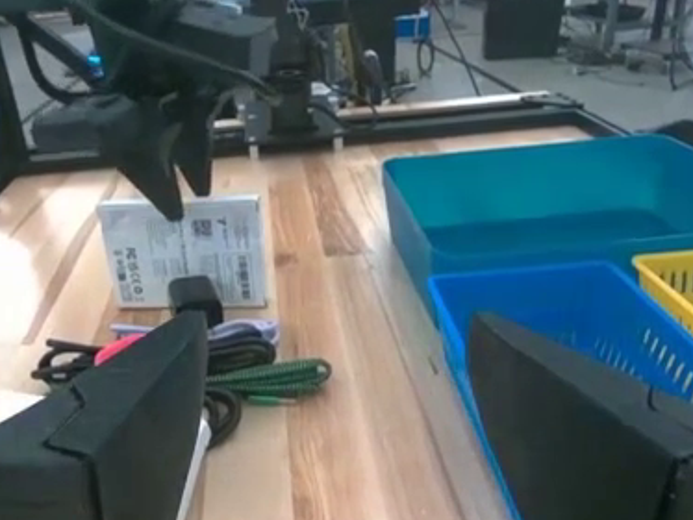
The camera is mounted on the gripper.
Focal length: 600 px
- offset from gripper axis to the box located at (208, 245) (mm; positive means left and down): [66, 108]
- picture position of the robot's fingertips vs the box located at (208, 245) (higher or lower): lower
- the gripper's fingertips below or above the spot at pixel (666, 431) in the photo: above
